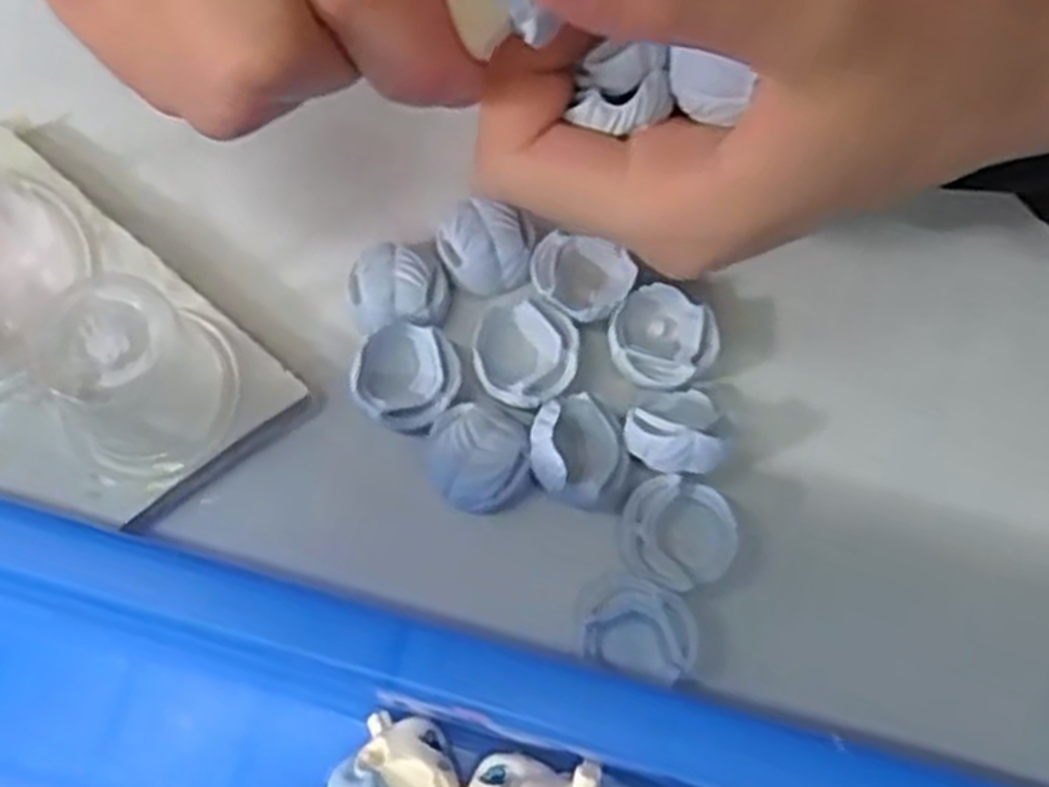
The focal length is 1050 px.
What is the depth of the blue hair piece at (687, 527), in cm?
22.5
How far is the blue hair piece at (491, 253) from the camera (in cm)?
25.2
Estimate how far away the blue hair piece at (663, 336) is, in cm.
24.3
